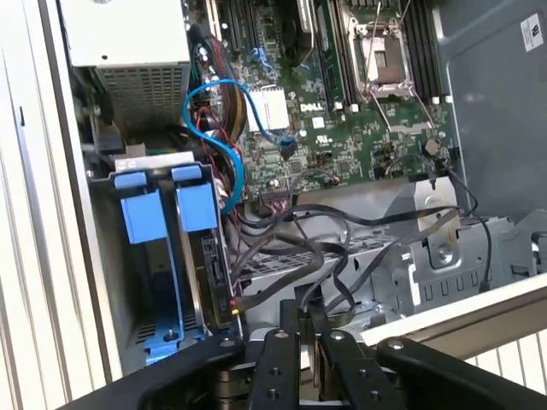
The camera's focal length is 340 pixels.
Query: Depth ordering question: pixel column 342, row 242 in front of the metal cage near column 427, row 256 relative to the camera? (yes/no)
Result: no
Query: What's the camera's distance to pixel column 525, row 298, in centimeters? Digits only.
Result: 26.0
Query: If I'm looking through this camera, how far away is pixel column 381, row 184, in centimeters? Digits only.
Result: 41.2
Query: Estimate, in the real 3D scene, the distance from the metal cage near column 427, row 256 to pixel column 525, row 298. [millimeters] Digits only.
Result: 81
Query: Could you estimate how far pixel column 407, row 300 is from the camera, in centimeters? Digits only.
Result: 24.7
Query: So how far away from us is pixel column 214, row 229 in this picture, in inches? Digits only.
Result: 8.3
